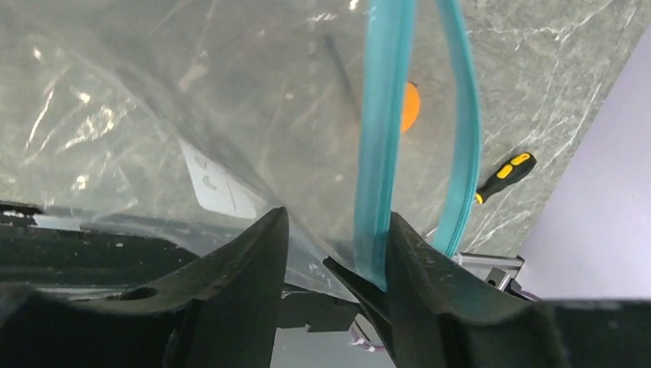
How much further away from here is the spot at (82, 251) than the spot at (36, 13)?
Around 8.0cm
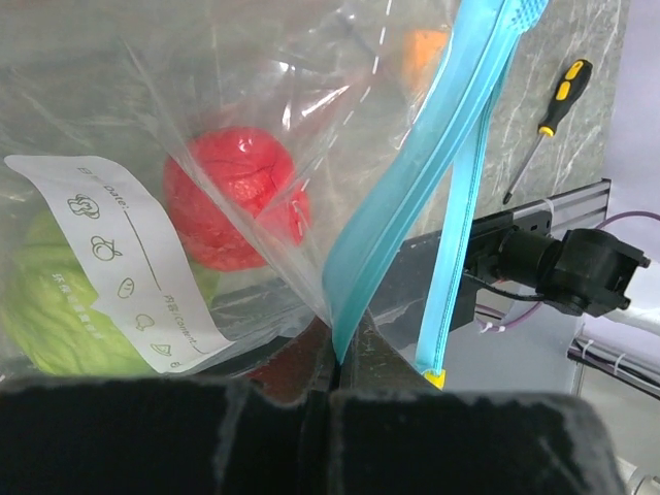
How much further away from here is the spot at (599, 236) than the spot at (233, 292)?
Around 9.3cm
